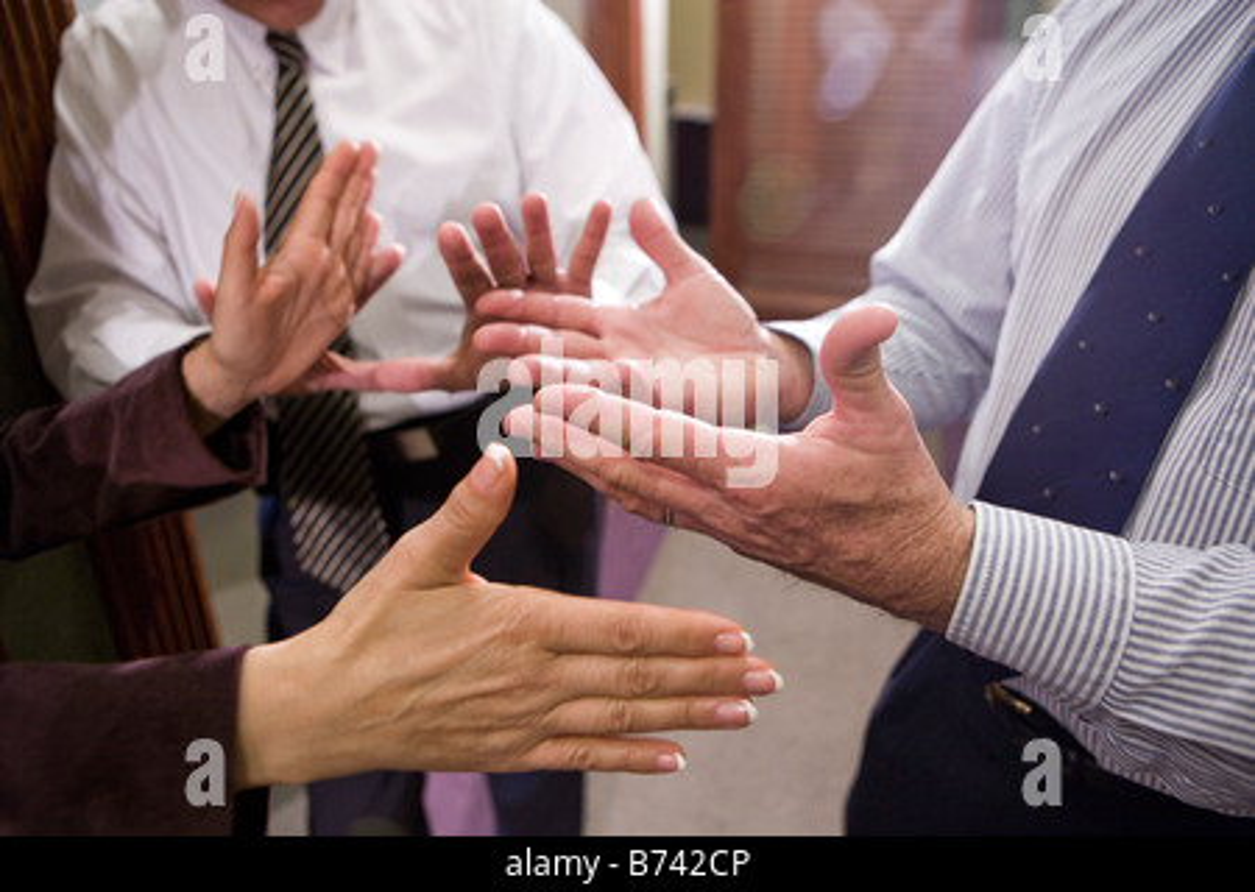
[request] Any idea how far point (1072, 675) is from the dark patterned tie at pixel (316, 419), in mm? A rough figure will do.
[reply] about 604 mm
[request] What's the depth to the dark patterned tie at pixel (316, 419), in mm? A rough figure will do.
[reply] about 877 mm
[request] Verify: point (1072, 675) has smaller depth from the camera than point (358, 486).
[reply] yes
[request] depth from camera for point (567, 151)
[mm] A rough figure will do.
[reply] about 983 mm
